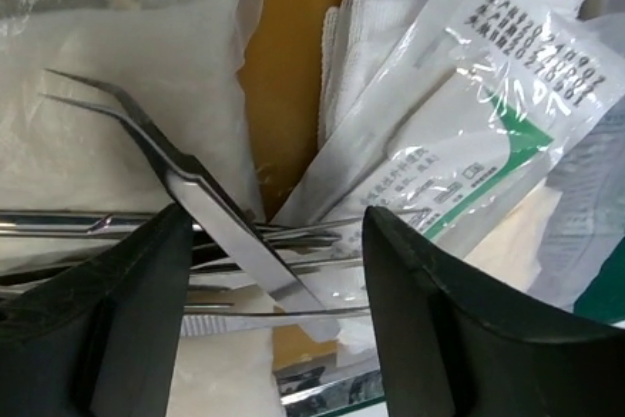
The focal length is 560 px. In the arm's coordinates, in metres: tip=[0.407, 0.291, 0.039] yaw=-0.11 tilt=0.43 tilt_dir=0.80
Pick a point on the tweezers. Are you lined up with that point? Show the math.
Tweezers: pixel (187, 180)
Going straight down, the gripper lands at: (252, 173)
Gap right in the image ≈ -0.021 m
Gap up in the image ≈ 0.016 m
Image right, in the arm's axes = (cos(yaw), sin(yaw)) = (cos(-0.11), sin(-0.11)) = (0.994, -0.110)
Image up, in the arm's axes = (-sin(yaw), cos(yaw)) = (0.110, 0.994)
Move = gap right · image right + gap up · image up = -0.021 · (0.994, -0.110) + 0.016 · (0.110, 0.994) = (-0.019, 0.018) m
Target = tip + move = (0.407, 0.291) + (-0.019, 0.018) = (0.388, 0.309) m
Distance to move = √((-0.019)² + 0.018²) = 0.026 m
Lined up (within 0.02 m)? 0.026 ≥ 0.02, so no
